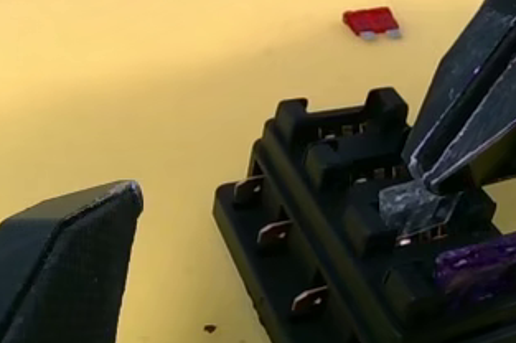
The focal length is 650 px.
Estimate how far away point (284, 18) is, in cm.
26.5
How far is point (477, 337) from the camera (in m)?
0.12
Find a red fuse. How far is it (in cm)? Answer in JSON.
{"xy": [365, 23], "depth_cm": 25.4}
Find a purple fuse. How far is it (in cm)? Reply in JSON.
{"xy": [472, 274], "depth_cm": 10.6}
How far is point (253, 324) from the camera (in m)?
0.14
